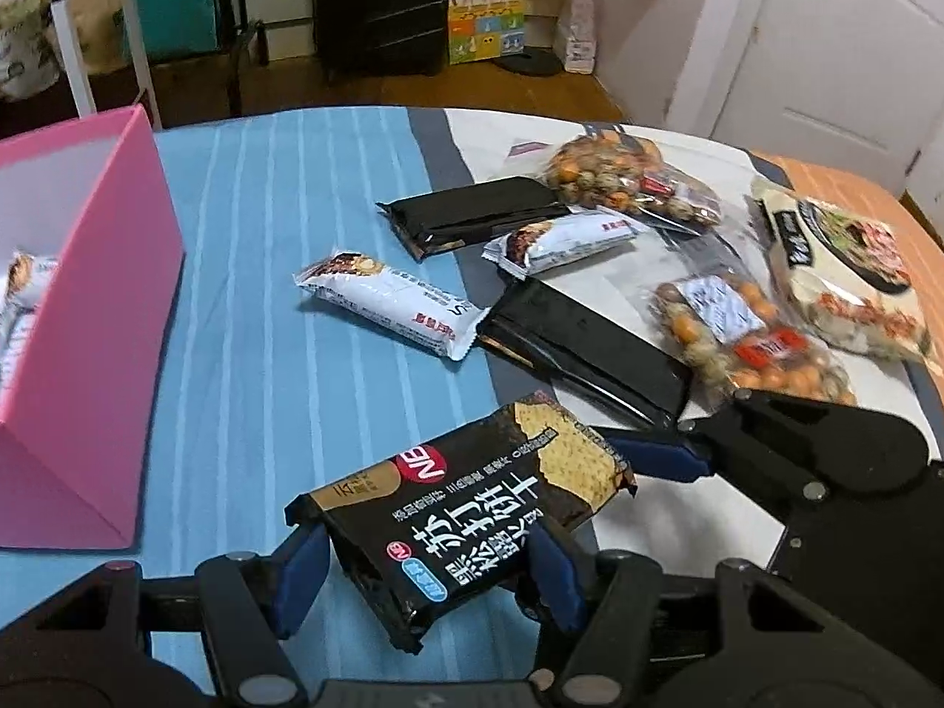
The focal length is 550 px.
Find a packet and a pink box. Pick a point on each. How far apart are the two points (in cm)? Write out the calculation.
Packet: at (400, 303), depth ≈ 28.6 cm
Pink box: at (50, 473), depth ≈ 15.5 cm
Offset in the image plane ≈ 13.7 cm
Depth offset = 28.6 − 15.5 = 13.1 cm
Distance = √(offset in the image plane² + depth offset²) = √(13.7² + 13.1²) = 19.0 cm
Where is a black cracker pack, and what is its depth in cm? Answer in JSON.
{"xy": [429, 526], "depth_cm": 16.0}
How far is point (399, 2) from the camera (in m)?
1.150
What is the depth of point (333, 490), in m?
0.161
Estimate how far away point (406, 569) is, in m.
0.147
